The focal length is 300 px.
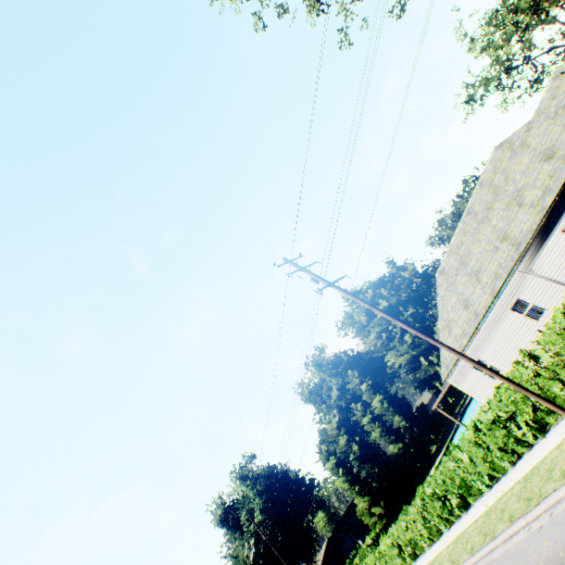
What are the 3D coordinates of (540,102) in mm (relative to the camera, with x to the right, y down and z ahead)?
(21396, -14859, 24589)

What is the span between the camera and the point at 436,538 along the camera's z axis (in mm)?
15438

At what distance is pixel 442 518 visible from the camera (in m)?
14.5

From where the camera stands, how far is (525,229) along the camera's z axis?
16.2m

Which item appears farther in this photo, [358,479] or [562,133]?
[358,479]

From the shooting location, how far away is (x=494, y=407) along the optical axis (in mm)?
11106

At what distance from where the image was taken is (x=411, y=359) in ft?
163

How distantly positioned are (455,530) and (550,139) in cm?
1969

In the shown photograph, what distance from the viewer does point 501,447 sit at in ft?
37.3

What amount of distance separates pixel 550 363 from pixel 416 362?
44731 millimetres

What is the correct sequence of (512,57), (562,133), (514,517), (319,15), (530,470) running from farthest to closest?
(512,57)
(562,133)
(319,15)
(530,470)
(514,517)

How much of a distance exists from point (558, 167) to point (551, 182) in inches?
27.7

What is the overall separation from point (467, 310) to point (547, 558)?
1582 cm

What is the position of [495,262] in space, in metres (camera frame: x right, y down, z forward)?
(13.11, -1.19, 18.17)

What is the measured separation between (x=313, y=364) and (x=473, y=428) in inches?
1936

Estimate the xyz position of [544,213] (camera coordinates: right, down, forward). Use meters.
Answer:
(13.41, -3.50, 15.19)

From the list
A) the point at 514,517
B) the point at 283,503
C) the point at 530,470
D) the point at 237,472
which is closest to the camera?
the point at 514,517

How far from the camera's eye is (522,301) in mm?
17513

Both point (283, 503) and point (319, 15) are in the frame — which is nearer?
point (319, 15)

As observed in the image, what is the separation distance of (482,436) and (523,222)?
1182cm

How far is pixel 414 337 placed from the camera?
49591 mm

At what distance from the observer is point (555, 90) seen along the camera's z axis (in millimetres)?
23277

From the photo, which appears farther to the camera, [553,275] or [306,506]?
[306,506]
